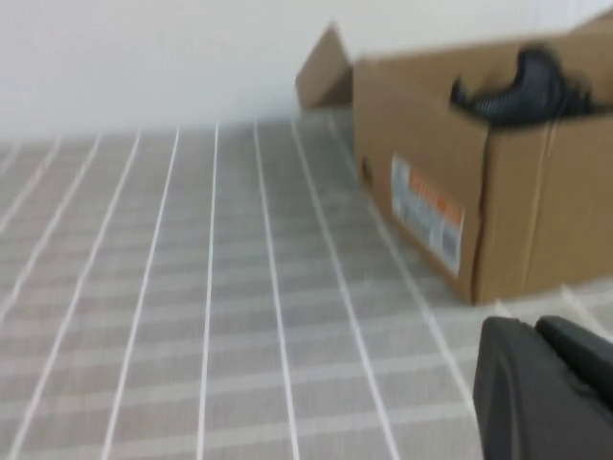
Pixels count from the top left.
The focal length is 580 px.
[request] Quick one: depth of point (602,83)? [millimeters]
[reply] 566 mm.
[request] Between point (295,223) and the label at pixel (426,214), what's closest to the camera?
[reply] The label at pixel (426,214).
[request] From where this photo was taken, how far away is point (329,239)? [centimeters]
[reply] 46.7 cm.
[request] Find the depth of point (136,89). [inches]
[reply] 27.5 in.
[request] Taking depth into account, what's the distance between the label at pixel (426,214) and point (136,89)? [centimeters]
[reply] 43.7 cm.
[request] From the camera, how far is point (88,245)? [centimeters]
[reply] 48.3 cm.
